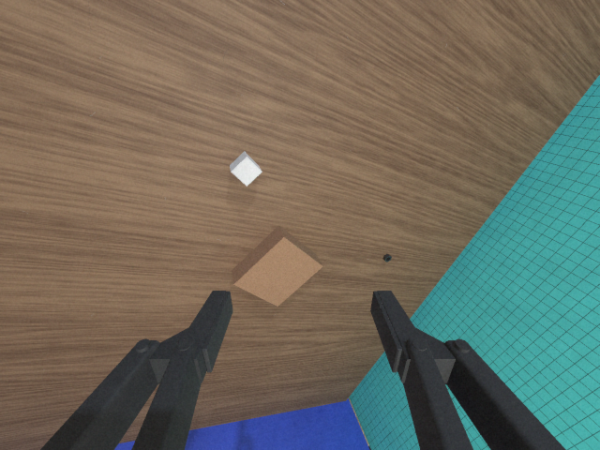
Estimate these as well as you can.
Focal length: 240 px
Which is nearer to us in this shot, the cube near column 245, row 169 or the box near column 276, row 267?
the cube
Which is nearer to us in this shot, pixel column 305, row 407 or pixel column 122, row 66?
pixel column 122, row 66
Which is nearer to us in this shot, pixel column 1, row 365 or pixel column 55, row 390?
pixel column 1, row 365
Which is nearer to us in this shot, pixel column 254, row 381 or pixel column 263, row 247?
pixel column 263, row 247
Is the gap between the camera and pixel column 109, row 241 smaller than 55cm?
yes
If I drew a straight line from pixel column 109, row 241 to the cube near column 245, row 169, how long would it be, in centimetres?
18.0cm
Calculate the distance from pixel column 1, row 365 to the box near column 276, row 267. Use centimetres.
38.2cm
Next, the distance between pixel column 122, row 66 and pixel column 254, row 381. Use centimetres.
57.5cm
